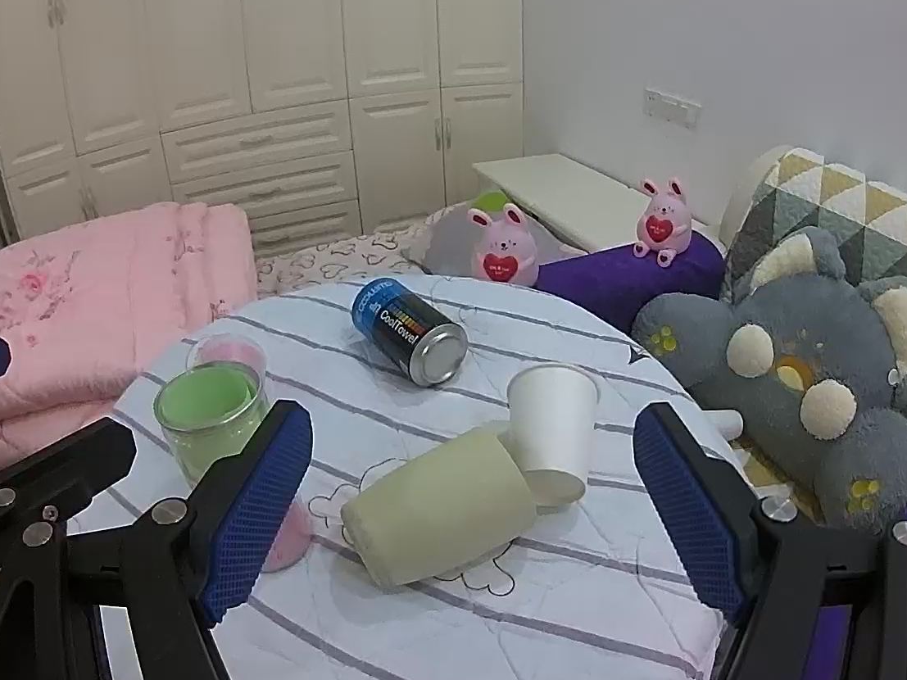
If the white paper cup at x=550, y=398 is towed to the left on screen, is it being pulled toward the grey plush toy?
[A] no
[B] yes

A

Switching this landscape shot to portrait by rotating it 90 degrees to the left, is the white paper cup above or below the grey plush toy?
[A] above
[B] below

B

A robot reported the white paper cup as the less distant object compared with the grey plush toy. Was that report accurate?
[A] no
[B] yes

B

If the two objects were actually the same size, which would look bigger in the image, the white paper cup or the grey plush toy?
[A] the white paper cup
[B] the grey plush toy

A

